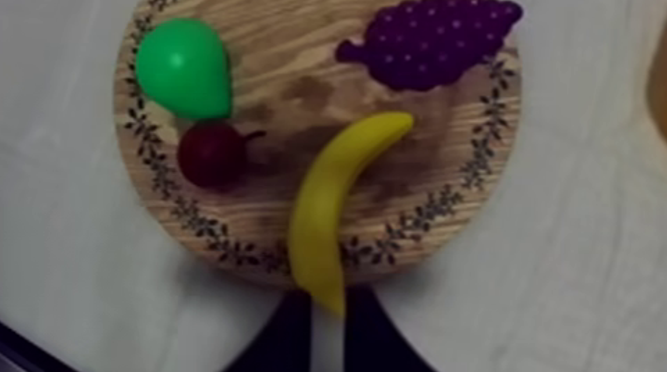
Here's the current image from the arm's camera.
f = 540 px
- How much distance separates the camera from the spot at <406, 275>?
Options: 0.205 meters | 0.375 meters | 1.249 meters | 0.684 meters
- 0.375 meters
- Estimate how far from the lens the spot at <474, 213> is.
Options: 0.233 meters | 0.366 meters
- 0.366 meters
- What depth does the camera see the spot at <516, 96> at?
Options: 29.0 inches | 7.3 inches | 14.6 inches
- 14.6 inches
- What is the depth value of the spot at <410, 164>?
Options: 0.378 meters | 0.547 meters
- 0.378 meters
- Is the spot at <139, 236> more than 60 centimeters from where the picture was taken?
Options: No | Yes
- No
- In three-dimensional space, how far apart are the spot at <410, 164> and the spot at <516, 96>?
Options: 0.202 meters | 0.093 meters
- 0.093 meters
